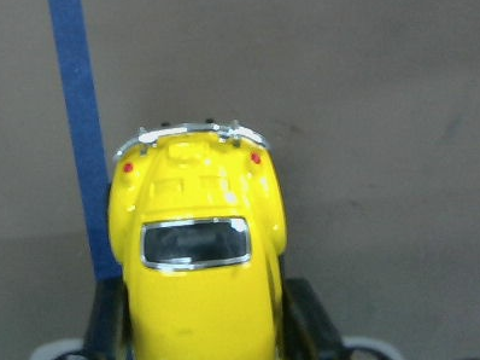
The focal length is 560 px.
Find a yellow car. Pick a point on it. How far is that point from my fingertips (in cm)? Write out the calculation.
Where the fingertips would meet: at (202, 311), depth ≈ 16.0 cm
Yellow car: at (198, 232), depth ≈ 14.1 cm
Ahead = object depth − fingertip depth = 14.1 − 16.0 = -1.9 cm
Right of the fingertips ≈ -0.3 cm
Down from the fingertips ≈ -2.7 cm
Straight-line distance = √(ahead² + right² + down²) = √((-1.9)² + (-0.3)² + (-2.7)²) = 3.3 cm
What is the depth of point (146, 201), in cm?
14.5
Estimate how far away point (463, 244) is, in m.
0.182
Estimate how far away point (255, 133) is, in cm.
17.4
